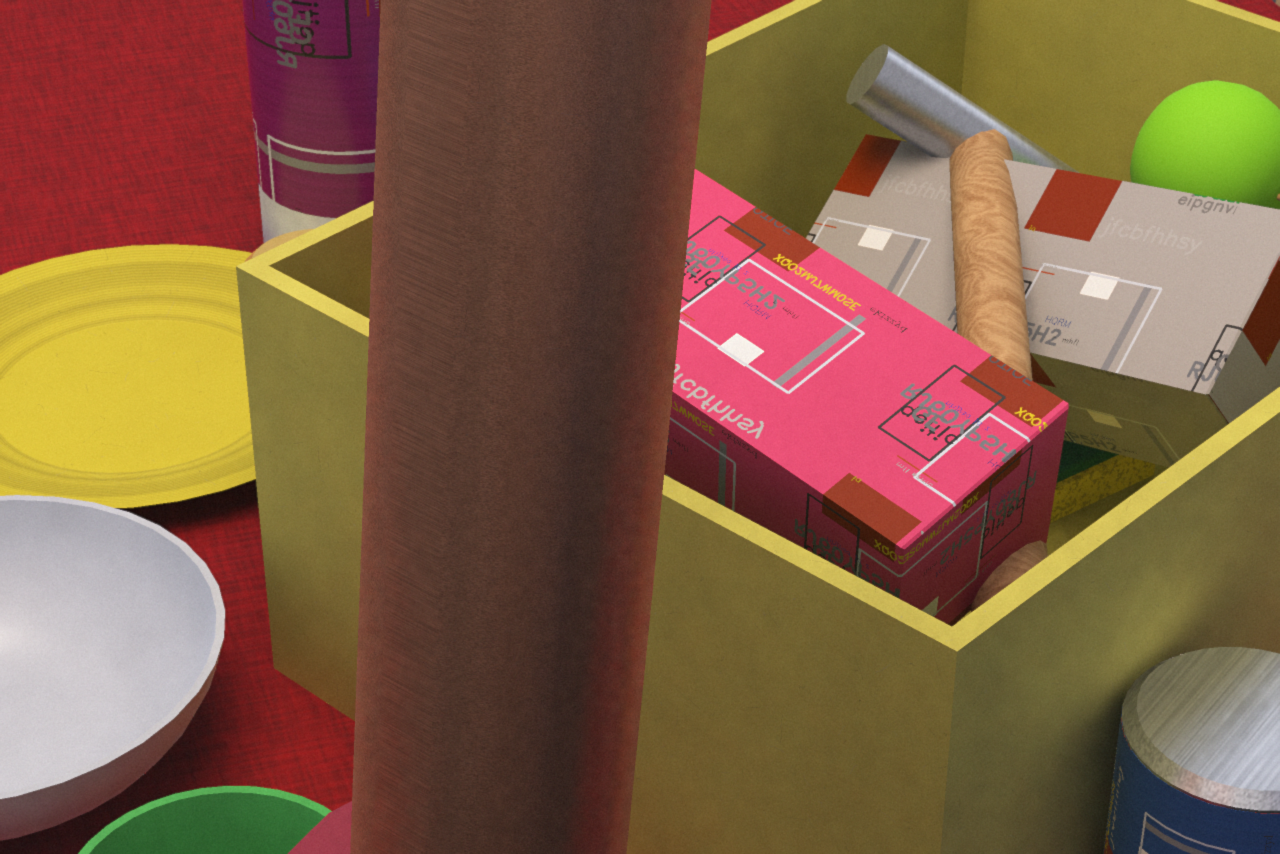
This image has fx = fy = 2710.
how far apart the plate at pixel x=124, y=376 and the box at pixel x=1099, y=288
42.3 centimeters
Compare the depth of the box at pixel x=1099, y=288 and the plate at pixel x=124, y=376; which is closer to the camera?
the box
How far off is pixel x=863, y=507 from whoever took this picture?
77.7 centimeters
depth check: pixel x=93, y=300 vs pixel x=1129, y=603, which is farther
pixel x=93, y=300
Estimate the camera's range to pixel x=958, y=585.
81.2 centimeters
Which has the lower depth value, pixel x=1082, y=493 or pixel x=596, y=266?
pixel x=596, y=266
